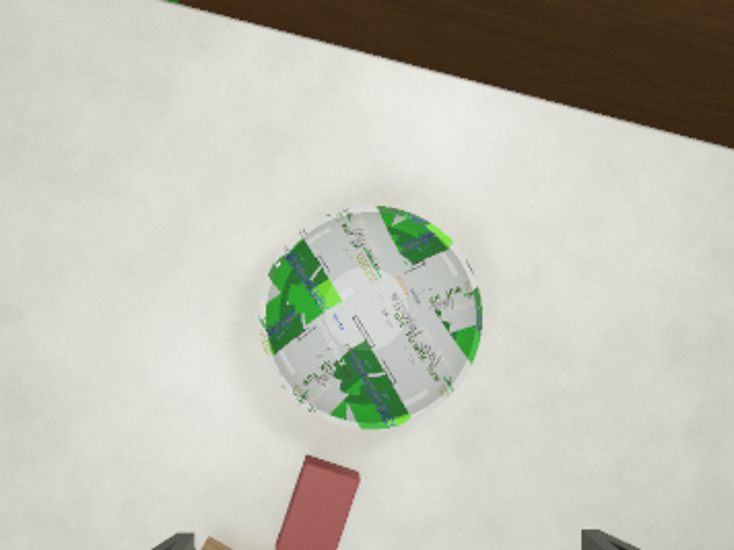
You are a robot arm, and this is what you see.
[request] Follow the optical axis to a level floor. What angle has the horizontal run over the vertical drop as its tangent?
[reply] Roughly 6°.
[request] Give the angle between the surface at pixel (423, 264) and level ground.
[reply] Roughly 50°.
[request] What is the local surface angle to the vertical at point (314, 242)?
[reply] Roughly 34°.
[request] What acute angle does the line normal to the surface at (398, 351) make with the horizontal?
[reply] Roughly 45°.
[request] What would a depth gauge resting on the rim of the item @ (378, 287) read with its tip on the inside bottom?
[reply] Roughly 46mm.
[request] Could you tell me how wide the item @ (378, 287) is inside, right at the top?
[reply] Roughly 127mm.
